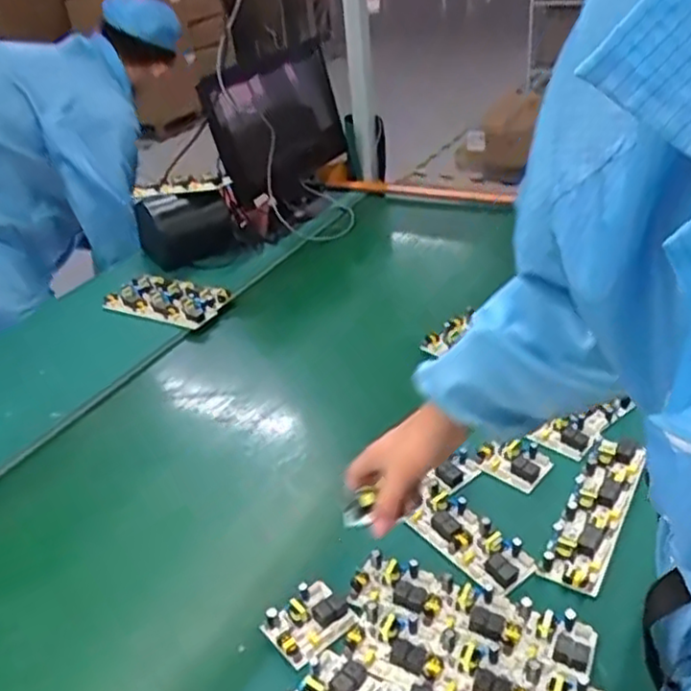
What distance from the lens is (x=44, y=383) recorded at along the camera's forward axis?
125.3 centimetres

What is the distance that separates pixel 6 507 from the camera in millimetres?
935

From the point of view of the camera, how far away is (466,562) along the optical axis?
2.469 ft

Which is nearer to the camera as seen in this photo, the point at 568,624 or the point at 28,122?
the point at 568,624

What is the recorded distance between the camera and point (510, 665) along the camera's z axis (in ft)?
2.139

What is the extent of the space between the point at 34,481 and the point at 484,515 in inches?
24.38

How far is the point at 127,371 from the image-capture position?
119.3 cm

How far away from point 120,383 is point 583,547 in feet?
2.531

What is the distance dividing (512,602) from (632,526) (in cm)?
17.8

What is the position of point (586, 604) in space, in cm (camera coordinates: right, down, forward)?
(24.3, 26.1, 70.6)

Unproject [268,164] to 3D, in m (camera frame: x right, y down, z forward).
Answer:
(-0.167, -0.392, 1.517)

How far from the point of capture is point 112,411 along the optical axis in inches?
44.35

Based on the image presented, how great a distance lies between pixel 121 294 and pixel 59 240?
2.964 feet

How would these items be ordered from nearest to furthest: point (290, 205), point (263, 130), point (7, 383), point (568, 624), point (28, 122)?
point (568, 624) < point (7, 383) < point (263, 130) < point (290, 205) < point (28, 122)

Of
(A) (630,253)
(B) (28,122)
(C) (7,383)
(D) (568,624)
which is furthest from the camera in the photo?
(B) (28,122)

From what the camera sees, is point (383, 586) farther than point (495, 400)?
Yes

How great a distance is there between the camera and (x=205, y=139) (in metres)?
1.412

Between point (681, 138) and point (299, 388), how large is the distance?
110.5 cm

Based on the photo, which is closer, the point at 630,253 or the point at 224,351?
the point at 630,253

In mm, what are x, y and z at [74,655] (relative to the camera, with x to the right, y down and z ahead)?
(-354, 406, 916)

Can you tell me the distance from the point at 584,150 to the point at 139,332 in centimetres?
107.2

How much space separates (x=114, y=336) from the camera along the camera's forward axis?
1289 mm

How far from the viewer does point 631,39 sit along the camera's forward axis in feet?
0.790
